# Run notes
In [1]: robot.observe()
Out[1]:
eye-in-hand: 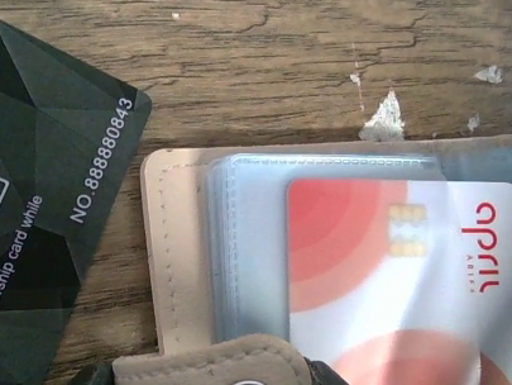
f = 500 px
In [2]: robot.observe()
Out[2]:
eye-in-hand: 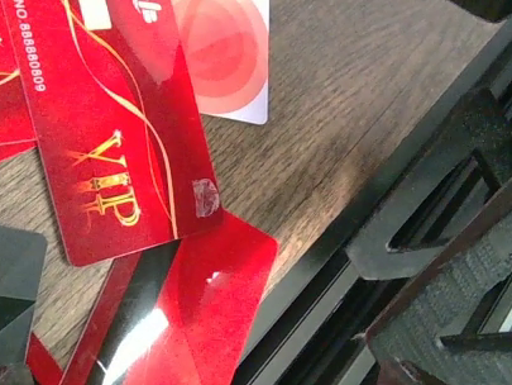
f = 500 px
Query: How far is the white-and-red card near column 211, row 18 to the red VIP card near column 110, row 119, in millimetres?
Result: 56 millimetres
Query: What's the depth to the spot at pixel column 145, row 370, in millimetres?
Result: 148 millimetres
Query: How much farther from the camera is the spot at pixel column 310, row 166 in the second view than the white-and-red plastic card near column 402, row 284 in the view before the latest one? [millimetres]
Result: 83 millimetres
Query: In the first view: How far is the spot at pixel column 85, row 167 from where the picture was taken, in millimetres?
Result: 96 millimetres
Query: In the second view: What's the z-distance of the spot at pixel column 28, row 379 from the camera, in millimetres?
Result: 86 millimetres
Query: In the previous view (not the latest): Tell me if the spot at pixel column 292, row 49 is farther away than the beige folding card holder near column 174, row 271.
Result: yes
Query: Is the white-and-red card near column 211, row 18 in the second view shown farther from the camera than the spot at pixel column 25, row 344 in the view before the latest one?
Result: yes
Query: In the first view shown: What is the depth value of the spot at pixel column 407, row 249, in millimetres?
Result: 115 millimetres
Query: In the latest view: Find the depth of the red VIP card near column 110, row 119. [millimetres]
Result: 149 millimetres
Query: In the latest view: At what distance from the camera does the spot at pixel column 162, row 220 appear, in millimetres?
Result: 155 millimetres
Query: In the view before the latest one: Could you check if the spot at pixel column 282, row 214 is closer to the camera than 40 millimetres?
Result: no
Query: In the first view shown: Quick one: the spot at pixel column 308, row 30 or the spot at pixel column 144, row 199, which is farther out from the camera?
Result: the spot at pixel column 308, row 30
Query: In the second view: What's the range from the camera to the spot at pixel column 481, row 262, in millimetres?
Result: 107 millimetres
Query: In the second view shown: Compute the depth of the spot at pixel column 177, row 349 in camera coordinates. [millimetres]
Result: 155 millimetres
